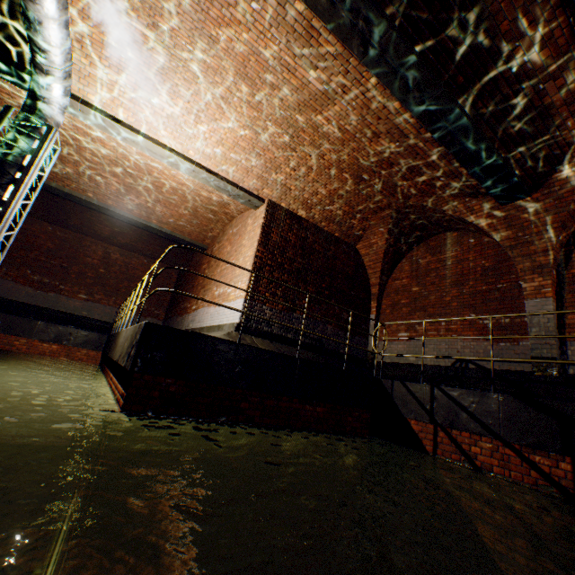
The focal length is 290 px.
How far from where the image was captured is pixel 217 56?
512 centimetres

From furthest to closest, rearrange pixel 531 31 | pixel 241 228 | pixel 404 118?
pixel 241 228, pixel 404 118, pixel 531 31

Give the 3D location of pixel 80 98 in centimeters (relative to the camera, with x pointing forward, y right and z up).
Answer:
(614, -442, 404)

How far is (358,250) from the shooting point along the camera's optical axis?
1021cm

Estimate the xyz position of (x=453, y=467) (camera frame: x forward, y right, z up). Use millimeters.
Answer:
(4836, 2788, -3030)

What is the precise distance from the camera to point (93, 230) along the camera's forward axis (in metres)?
13.8

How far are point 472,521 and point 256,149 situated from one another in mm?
8234

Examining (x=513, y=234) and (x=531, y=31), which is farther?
(x=513, y=234)

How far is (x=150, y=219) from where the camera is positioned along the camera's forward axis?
1119 cm

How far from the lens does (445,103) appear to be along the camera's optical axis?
471 centimetres

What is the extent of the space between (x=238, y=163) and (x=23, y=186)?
4353mm

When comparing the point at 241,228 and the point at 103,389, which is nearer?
the point at 103,389

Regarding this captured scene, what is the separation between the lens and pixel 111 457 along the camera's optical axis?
11.8 feet

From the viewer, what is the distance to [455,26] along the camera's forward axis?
13.0 ft

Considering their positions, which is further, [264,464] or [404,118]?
[404,118]

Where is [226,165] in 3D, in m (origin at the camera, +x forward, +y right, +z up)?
(7.48, -1.58, 3.17)

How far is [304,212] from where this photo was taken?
29.0 ft

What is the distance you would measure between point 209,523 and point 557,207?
870cm

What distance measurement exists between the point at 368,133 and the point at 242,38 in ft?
9.39

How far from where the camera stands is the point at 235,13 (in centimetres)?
437

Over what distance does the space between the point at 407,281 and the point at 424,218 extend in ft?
6.91

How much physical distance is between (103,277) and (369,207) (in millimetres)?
13149

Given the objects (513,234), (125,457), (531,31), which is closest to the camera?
(125,457)
